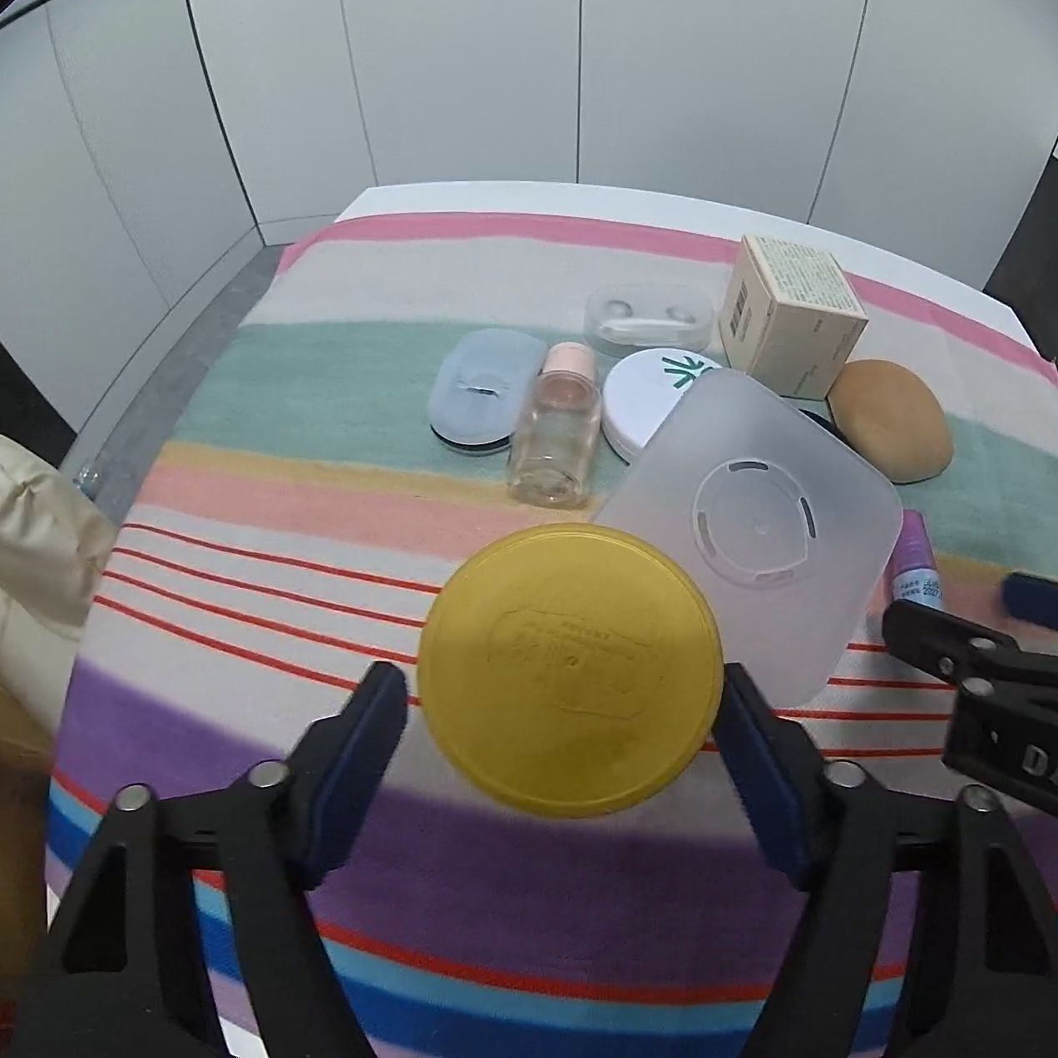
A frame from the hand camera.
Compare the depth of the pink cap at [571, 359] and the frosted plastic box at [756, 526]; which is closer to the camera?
frosted plastic box

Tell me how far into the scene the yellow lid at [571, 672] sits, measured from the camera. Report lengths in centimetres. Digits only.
8.8

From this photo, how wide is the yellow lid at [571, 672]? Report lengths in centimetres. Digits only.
5.6

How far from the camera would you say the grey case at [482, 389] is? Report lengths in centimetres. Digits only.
18.2

